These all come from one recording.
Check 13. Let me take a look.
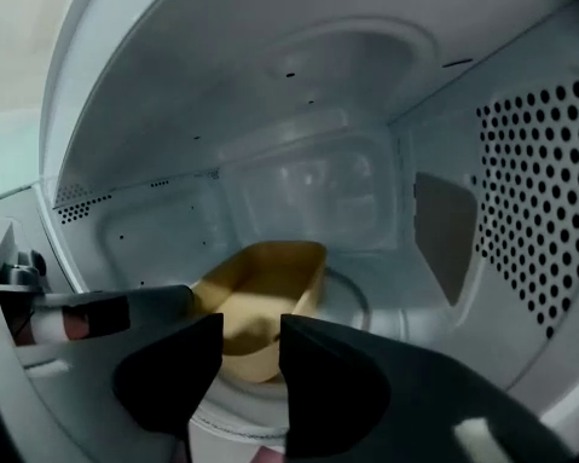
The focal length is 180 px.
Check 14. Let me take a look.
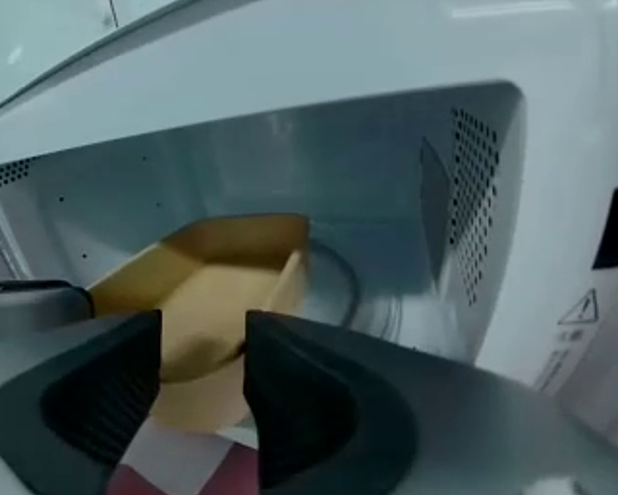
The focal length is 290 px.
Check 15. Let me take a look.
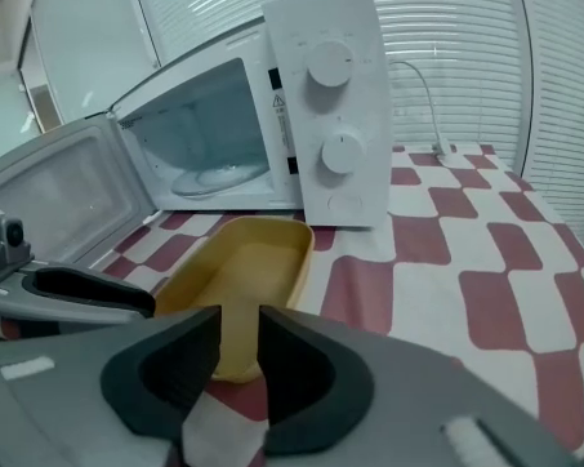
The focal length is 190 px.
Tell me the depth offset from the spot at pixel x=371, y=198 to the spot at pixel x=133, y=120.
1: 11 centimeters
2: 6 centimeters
2
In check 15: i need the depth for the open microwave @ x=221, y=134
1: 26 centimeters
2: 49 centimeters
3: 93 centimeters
2
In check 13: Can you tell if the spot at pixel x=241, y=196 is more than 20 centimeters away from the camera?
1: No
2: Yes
2
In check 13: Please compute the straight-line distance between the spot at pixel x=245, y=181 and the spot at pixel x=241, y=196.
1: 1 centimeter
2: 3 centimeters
2
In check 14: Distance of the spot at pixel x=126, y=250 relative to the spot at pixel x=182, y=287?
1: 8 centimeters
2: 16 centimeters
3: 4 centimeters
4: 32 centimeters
2
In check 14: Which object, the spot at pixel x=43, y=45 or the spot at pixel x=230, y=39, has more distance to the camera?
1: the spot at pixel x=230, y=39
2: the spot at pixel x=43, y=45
2
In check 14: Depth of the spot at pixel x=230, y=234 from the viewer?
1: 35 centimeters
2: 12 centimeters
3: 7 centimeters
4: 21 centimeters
4
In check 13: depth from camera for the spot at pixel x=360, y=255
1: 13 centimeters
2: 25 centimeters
2
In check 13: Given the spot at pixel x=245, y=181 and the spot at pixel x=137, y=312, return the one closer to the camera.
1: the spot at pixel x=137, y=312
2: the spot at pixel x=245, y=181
1
